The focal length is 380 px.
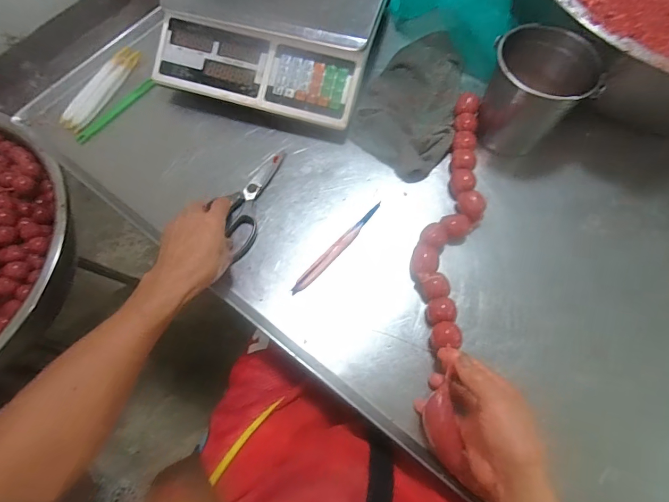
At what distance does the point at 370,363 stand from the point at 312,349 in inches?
2.96

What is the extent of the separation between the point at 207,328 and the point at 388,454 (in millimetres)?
845

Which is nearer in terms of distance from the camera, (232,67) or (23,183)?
(232,67)

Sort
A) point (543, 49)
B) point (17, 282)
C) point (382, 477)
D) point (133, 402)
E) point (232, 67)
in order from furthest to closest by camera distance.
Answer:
point (133, 402), point (17, 282), point (232, 67), point (543, 49), point (382, 477)

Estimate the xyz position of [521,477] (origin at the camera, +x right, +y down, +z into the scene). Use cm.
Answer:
(16.0, 19.4, 32.8)

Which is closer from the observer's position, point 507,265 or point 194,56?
point 507,265

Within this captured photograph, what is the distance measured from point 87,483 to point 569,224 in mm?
1283

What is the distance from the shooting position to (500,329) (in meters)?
0.499

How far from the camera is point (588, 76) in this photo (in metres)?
0.507

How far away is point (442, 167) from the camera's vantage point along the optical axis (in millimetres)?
583

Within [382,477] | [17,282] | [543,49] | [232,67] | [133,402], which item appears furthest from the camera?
[133,402]

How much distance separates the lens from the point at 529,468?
0.327 meters

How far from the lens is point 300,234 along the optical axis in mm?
551

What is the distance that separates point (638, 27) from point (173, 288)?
2.145ft

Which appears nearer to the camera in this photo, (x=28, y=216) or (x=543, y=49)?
(x=543, y=49)

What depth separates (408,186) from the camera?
574 mm

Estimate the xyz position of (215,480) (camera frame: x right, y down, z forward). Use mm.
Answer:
(-130, 252, 419)

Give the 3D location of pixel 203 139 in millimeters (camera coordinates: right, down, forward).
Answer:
(-213, -181, 621)

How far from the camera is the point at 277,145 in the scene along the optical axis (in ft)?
2.006

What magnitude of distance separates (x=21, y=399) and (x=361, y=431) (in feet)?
1.167

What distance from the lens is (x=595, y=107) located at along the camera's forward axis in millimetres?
565

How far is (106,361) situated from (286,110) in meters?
0.417

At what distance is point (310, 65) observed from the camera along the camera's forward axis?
0.572 metres
